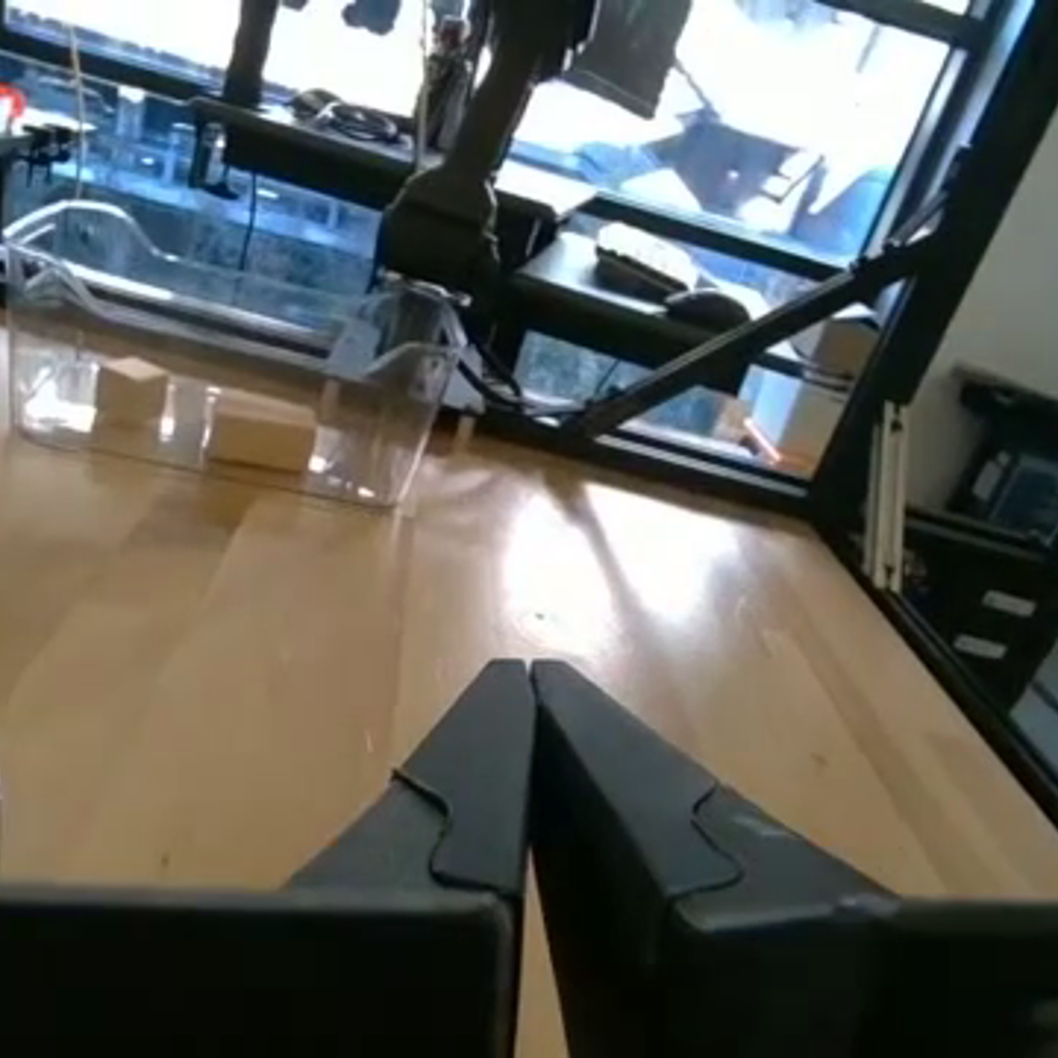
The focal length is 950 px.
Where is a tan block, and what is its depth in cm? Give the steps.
Pixel: (260, 427)
Edge pixels: (211, 422), (313, 440)
Size in the image = sqrt((313 - 211)^2 + (440 - 422)^2) = 104 px
Actual size ≈ 6.0 cm
Distance from the camera = focal length * actual size / size in the image = 950 * 6.0 / 104 = 54.8 cm
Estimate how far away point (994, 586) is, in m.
0.802
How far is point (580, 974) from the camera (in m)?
0.081
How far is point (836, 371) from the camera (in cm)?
83.5
